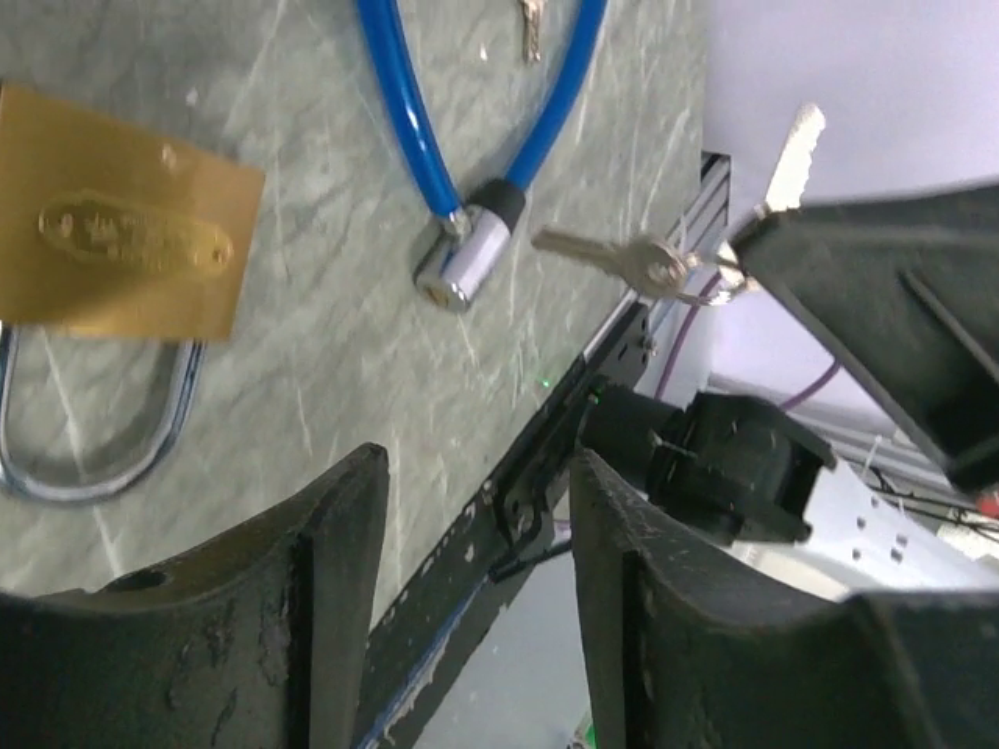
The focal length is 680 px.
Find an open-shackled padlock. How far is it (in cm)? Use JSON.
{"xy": [110, 211], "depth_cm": 15.6}
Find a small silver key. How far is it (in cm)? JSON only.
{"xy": [533, 39], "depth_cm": 29.8}
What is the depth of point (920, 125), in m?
0.491
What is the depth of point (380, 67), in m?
0.222
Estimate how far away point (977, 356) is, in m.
0.158
